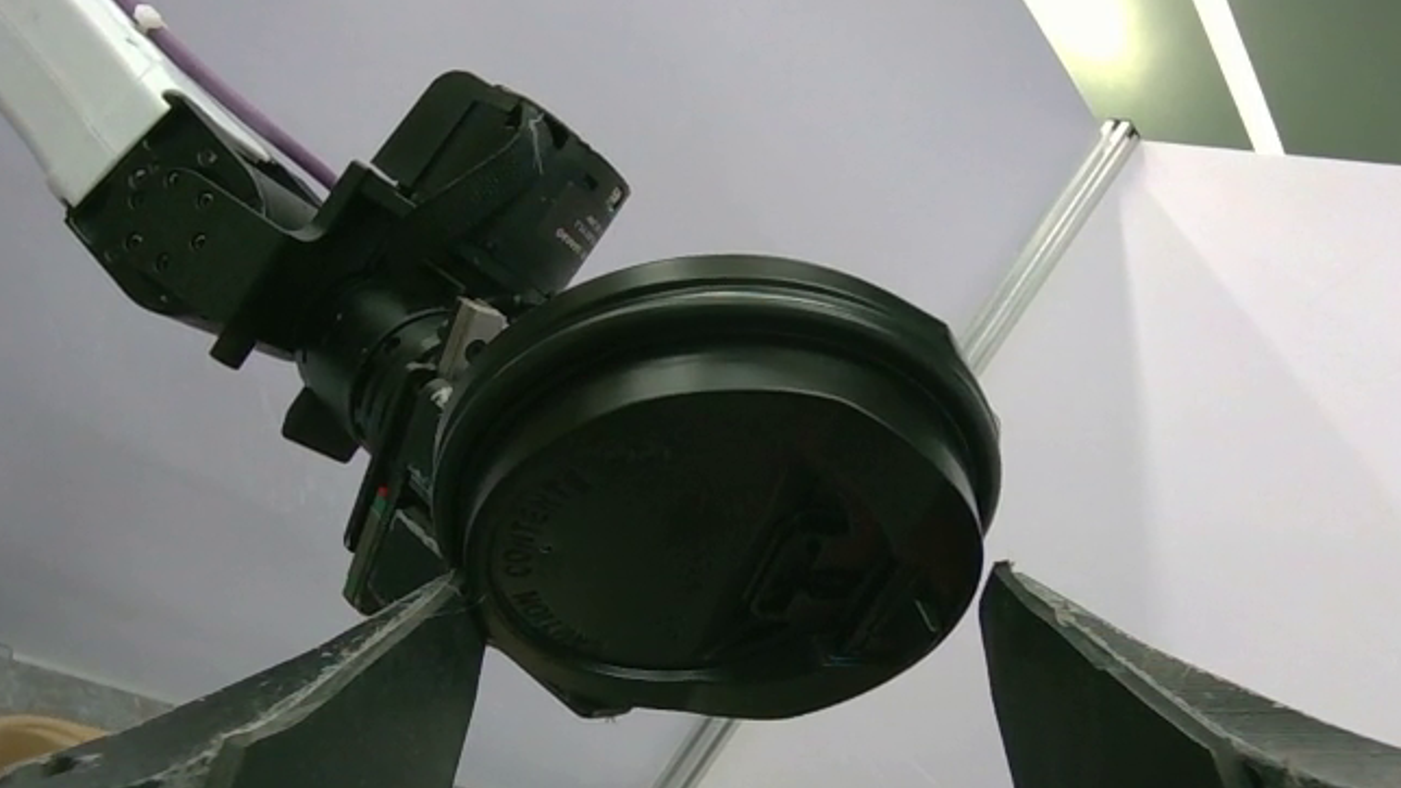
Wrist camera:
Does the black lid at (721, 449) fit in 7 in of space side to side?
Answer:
yes
